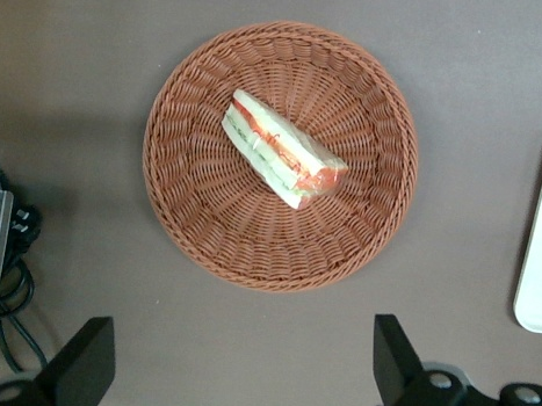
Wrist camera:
On a crowded shelf, which would be harder to squeeze into a gap, the sandwich or the basket at (185, 209)?
The basket
If the sandwich rested centered on top of the basket at (185, 209), would it hide the basket at (185, 209) from a camera looking straight down?
No
Turned upside down by a half turn, would the image show the basket at (185, 209) in its left half?
No
If this photo were rotated 180 degrees, would the basket at (185, 209) end up right of centre?
Yes
